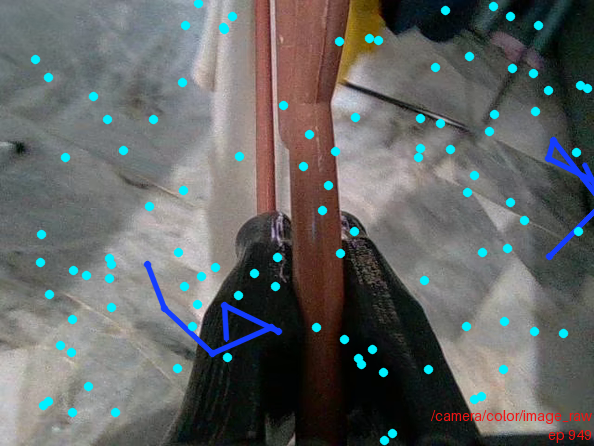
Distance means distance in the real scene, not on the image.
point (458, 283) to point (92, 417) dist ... 79.6 cm
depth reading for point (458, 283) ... 89.2 cm
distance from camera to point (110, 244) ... 82.4 cm
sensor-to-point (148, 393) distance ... 65.9 cm
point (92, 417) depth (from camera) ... 62.5 cm
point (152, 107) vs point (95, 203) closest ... Point (95, 203)
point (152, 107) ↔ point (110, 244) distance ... 45.4 cm
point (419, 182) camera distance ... 106.7 cm
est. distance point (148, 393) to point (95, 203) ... 45.9 cm
